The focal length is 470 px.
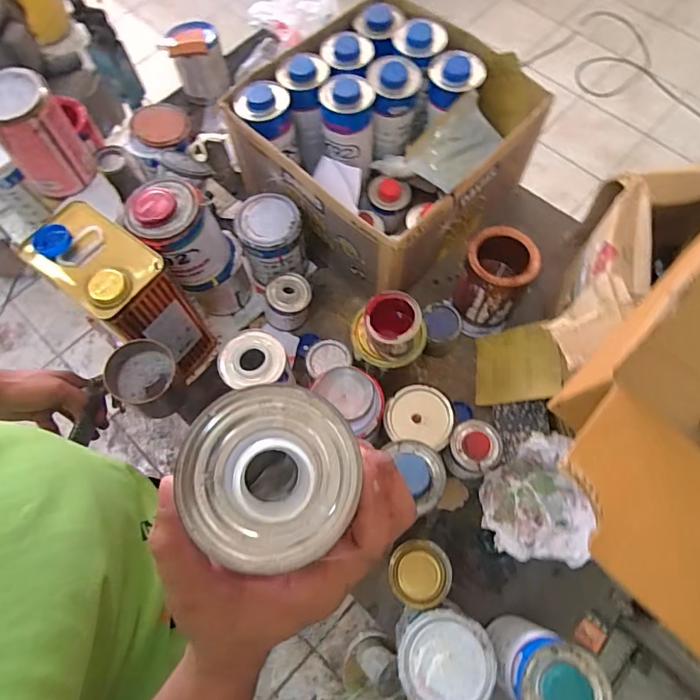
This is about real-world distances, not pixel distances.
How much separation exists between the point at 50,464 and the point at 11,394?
0.23m

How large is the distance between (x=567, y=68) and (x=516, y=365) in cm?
211.5

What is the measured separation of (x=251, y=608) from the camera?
8.60 inches

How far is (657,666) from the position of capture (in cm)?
126.8

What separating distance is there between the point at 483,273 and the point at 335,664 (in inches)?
46.11

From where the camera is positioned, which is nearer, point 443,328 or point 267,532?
point 267,532

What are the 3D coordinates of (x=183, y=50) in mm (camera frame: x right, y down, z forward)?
(-332, -598, 961)

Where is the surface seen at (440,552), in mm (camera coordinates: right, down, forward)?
(109, 244, 567)

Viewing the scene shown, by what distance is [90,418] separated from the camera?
0.63 metres

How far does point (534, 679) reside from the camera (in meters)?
0.46

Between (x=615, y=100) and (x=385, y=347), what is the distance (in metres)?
2.22

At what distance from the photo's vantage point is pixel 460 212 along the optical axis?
743mm

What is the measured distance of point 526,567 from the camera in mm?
673

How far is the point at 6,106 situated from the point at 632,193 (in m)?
0.84

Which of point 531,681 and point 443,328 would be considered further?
point 443,328

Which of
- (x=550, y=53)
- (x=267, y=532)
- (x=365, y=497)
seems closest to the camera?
(x=267, y=532)

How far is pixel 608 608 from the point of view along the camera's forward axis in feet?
3.62

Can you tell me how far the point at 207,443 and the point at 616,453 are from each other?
0.27 meters

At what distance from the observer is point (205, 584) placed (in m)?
0.21

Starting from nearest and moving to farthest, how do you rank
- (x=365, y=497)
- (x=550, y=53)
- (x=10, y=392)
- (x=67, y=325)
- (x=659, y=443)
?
(x=365, y=497)
(x=659, y=443)
(x=10, y=392)
(x=67, y=325)
(x=550, y=53)

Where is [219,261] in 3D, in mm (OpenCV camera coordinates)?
(-198, -133, 722)

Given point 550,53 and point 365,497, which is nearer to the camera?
point 365,497

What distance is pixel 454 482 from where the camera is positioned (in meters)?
0.74
